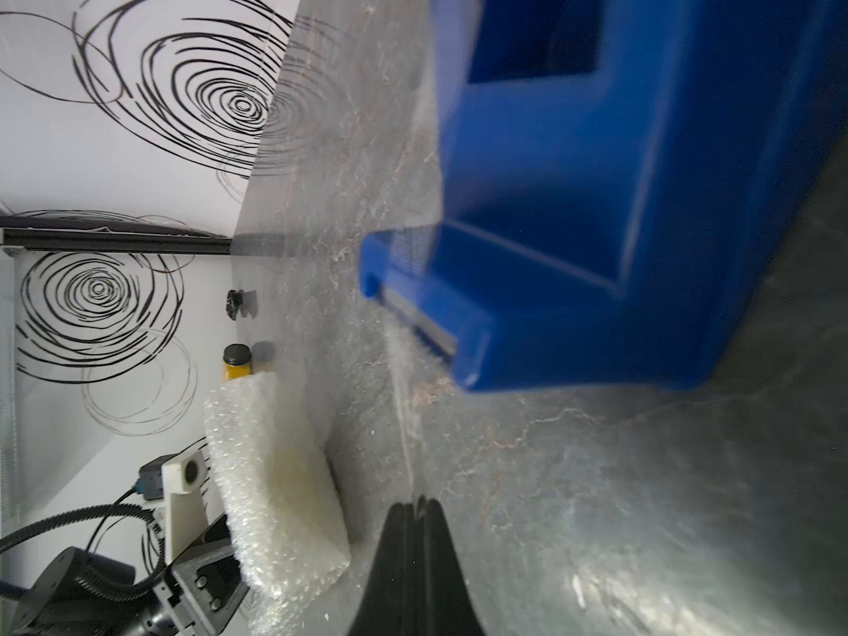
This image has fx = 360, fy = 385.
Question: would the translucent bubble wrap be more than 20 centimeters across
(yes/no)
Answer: no

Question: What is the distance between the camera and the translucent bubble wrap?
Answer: about 24.3 centimeters

